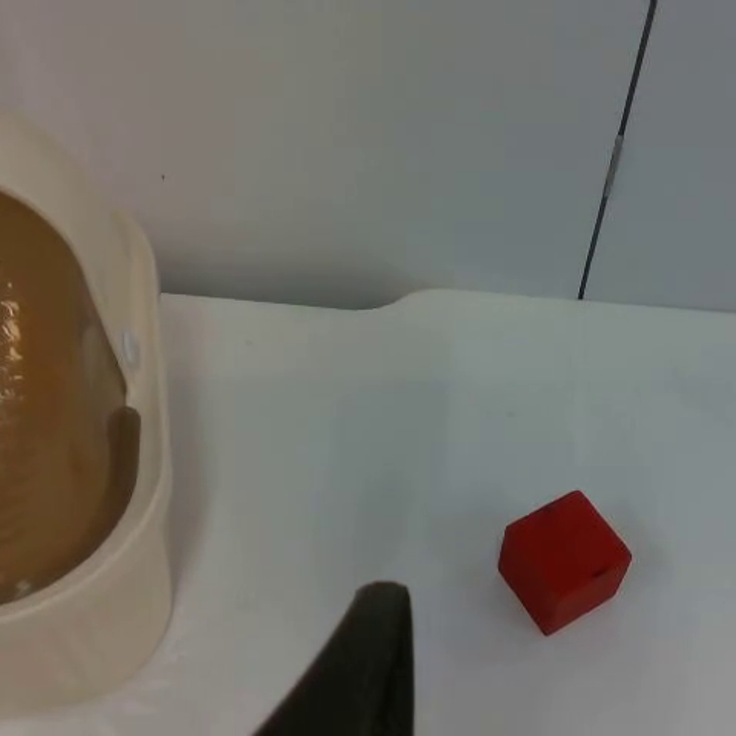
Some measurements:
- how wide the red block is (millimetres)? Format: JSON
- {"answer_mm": 66}
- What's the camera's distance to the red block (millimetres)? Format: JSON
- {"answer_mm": 499}
